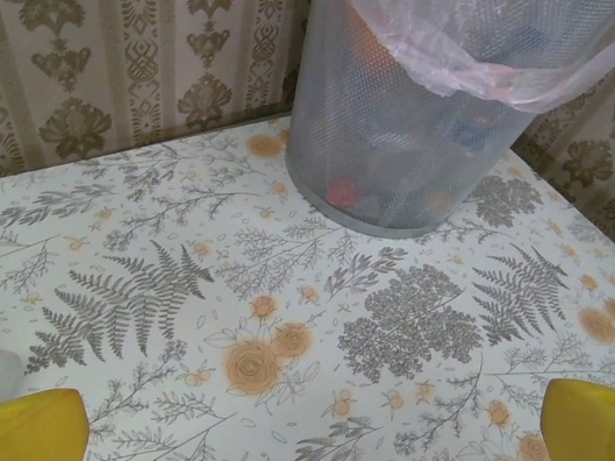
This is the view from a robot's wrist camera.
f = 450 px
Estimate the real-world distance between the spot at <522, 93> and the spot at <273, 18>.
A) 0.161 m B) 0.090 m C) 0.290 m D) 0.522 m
C
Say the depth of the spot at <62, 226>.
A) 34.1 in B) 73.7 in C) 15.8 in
C
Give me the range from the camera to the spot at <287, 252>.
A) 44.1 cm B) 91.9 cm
A
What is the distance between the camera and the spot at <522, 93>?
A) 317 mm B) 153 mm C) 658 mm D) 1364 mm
A
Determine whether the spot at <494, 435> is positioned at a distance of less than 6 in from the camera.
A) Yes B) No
B
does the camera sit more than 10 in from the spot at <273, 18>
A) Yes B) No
A
